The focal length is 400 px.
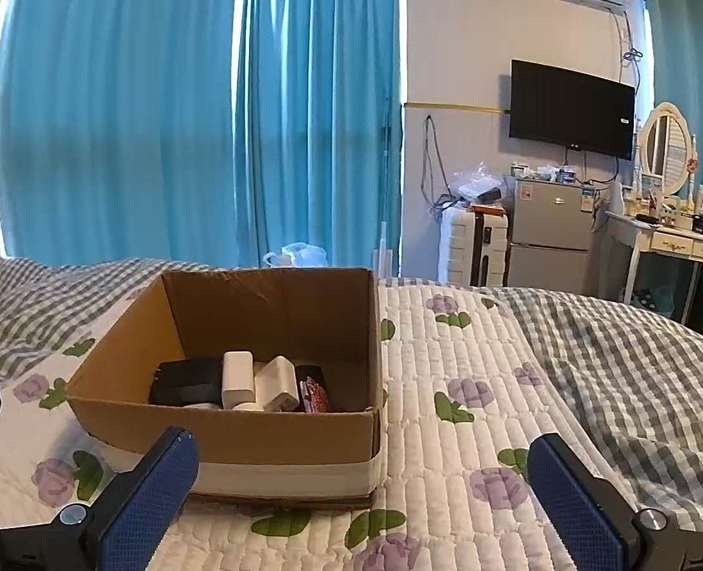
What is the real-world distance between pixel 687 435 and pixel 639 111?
221.0cm

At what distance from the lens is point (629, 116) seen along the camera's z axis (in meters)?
1.616

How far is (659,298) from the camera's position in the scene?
1.671 m

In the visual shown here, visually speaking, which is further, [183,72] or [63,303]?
[183,72]

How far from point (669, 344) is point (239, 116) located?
227.2cm

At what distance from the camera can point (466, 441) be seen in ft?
0.983

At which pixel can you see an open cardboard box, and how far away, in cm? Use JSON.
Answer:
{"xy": [123, 355], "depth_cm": 29.4}

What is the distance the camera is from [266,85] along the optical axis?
6.864ft

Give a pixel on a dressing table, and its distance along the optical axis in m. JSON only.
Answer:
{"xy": [680, 246], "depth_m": 1.398}

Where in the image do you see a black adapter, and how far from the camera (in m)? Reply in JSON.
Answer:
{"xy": [187, 381], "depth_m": 0.328}

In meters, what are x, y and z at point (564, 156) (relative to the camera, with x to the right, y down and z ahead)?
(1.127, -0.715, 1.823)

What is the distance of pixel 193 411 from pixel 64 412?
209 mm

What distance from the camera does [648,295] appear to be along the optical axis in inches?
66.94

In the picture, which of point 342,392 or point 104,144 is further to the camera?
point 104,144

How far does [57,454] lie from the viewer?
24.6 centimetres

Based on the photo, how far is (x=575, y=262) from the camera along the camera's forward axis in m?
1.653

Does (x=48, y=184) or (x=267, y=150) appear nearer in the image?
(x=48, y=184)

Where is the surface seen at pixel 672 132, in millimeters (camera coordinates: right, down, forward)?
(1742, -894, 1518)

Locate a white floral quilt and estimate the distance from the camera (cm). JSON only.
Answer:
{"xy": [462, 560], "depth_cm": 19.2}

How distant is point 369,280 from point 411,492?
19.2cm

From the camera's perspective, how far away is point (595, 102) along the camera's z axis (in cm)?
164.5
